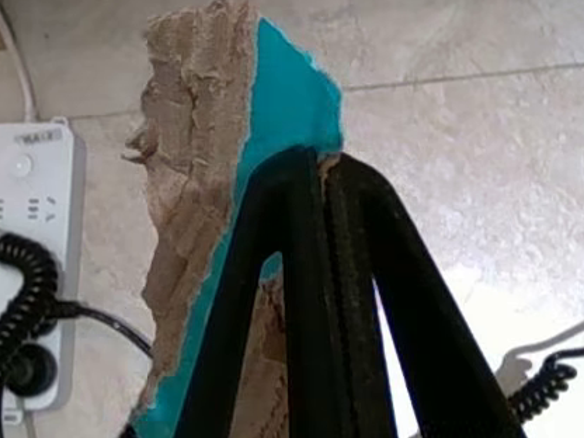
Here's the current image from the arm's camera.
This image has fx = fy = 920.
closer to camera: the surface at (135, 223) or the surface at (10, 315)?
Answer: the surface at (10, 315)
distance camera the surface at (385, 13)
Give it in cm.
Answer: 76 cm
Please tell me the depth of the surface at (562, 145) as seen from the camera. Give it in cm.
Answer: 73 cm
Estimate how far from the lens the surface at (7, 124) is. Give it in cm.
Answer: 74 cm
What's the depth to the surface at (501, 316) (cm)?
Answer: 71 cm
